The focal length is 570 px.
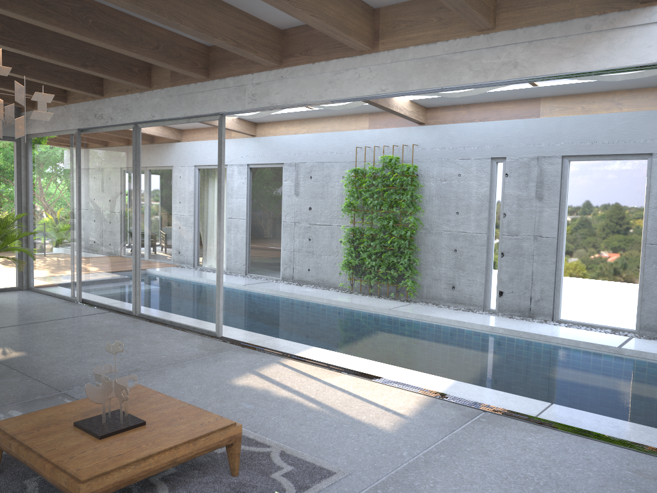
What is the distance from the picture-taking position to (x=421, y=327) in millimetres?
8268

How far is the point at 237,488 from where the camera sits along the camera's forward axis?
11.1 feet

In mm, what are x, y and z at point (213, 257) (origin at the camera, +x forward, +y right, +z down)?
(7085, -1434, 132)

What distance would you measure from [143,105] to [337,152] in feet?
14.0

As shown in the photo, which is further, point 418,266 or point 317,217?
point 317,217

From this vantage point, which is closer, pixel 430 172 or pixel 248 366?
pixel 248 366

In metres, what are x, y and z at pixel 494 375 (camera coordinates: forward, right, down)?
(6.05, 1.76, 1.37)

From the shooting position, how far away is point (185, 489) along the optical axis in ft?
11.0

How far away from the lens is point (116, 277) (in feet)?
27.9

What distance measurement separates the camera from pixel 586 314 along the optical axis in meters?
8.34

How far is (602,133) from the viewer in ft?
26.3

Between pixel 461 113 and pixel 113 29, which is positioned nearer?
pixel 113 29

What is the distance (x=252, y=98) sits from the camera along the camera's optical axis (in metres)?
6.33

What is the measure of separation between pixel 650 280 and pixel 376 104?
4623 millimetres

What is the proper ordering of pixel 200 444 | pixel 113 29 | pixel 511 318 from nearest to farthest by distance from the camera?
pixel 200 444 → pixel 113 29 → pixel 511 318

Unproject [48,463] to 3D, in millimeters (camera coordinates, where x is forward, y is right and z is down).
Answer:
(2952, -1453, 1124)

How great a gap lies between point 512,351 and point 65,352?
524cm

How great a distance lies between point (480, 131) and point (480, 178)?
29.5 inches

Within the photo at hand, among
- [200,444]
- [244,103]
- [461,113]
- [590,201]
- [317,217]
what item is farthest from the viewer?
[317,217]

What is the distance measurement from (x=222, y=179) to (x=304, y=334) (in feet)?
7.67

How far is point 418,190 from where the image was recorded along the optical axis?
9.79 meters

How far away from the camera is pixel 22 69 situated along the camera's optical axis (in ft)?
24.0

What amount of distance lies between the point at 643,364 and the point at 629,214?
2288 millimetres
